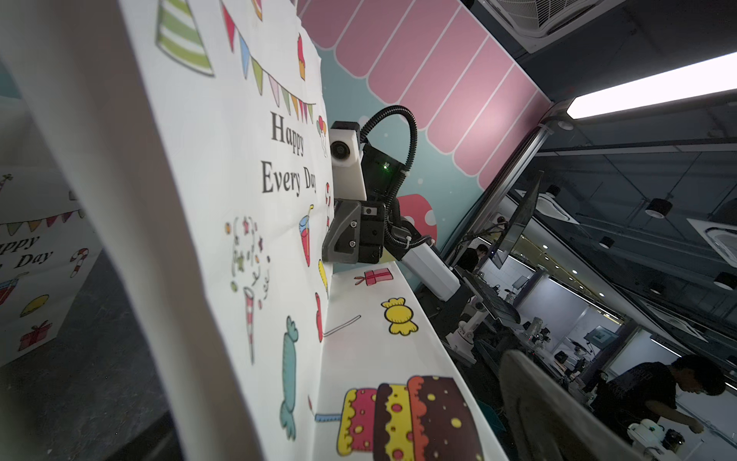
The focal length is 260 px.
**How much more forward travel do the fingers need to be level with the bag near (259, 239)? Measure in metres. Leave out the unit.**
0.013

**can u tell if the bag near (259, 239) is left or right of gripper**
left

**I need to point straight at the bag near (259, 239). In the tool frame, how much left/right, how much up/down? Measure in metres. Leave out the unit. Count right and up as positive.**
-0.038, 0.045

